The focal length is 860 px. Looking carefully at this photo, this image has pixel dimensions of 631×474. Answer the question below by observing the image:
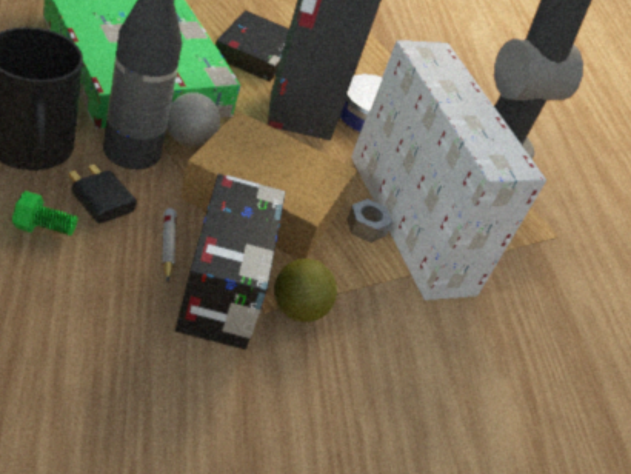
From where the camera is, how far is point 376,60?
1143 millimetres

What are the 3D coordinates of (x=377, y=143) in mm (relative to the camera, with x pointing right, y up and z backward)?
(66, 99, -917)

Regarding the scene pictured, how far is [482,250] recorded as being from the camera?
2.664ft

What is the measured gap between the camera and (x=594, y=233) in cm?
100.1

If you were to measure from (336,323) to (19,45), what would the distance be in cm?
40.3

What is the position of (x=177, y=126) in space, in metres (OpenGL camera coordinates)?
(-0.141, 0.113, -0.878)

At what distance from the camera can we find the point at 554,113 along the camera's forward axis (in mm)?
1173

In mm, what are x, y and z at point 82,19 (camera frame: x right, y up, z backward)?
(-260, 243, -949)

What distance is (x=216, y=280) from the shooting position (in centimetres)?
68.6

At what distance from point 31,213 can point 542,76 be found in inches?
21.36

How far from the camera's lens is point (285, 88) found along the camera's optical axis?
939mm

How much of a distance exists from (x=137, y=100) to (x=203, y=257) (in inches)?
7.89

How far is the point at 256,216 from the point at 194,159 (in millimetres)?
115

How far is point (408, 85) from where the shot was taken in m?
0.85

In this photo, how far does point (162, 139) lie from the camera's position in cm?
86.4

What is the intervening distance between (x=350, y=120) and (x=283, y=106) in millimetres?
91

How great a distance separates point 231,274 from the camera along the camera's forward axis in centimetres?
68.9
